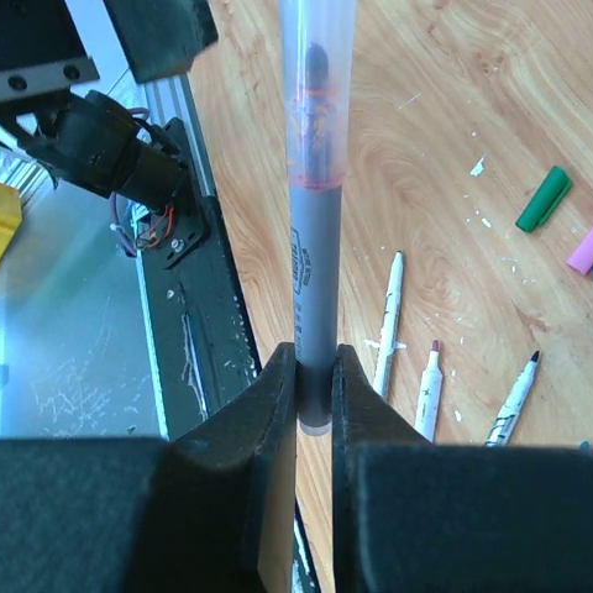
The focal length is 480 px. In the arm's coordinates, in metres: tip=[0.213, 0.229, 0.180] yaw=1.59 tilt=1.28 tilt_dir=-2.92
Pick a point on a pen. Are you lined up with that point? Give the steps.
Pen: at (512, 413)
Spot straight below the gripper: (489, 409)
Offset right in the picture ≈ 0.015 m
Offset up in the picture ≈ -0.003 m
Picture right, in the arm's axes = (cos(yaw), sin(yaw)) = (cos(1.59), sin(1.59)) = (-0.019, 1.000)
Picture up, in the arm's axes = (-sin(yaw), cos(yaw)) = (-1.000, -0.019)
Move = offset right × picture right + offset up × picture up = 0.015 × (-0.019, 1.000) + (-0.003) × (-1.000, -0.019) = (0.003, 0.015) m
New position = tip + move = (0.213, 0.229) + (0.003, 0.015) = (0.216, 0.244) m
Length of the move = √(0.003² + 0.015²) = 0.015 m
Lined up (within 0.02 m)? 0.015 < 0.02, so yes
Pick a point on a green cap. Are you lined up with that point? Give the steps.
Green cap: at (554, 188)
Spot straight below the gripper: (489, 409)
Offset right in the picture ≈ 0.056 m
Offset up in the picture ≈ 0.124 m
Picture right, in the arm's axes = (cos(yaw), sin(yaw)) = (cos(1.59), sin(1.59)) = (-0.019, 1.000)
Picture up, in the arm's axes = (-sin(yaw), cos(yaw)) = (-1.000, -0.019)
Move = offset right × picture right + offset up × picture up = 0.056 × (-0.019, 1.000) + 0.124 × (-1.000, -0.019) = (-0.125, 0.054) m
New position = tip + move = (0.213, 0.229) + (-0.125, 0.054) = (0.088, 0.283) m
Length of the move = √((-0.125)² + 0.054²) = 0.136 m
Lined up (within 0.02 m)? 0.136 ≥ 0.02, so no
